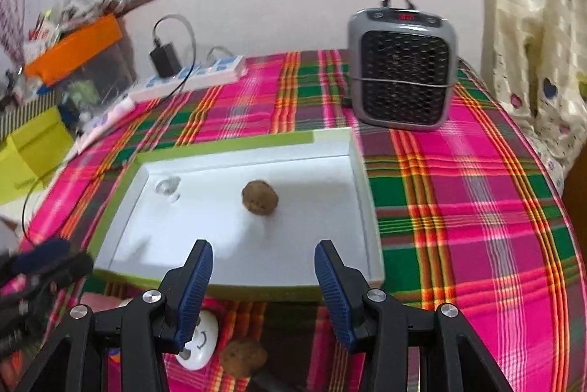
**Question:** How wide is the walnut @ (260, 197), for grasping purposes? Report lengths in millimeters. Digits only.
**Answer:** 32

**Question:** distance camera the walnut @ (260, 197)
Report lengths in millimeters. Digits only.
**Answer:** 206

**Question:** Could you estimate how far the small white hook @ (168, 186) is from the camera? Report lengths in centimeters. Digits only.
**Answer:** 25.5

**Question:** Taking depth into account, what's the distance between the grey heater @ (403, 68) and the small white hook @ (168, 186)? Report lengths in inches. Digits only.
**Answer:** 10.4

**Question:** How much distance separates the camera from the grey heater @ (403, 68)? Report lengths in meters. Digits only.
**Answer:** 0.201

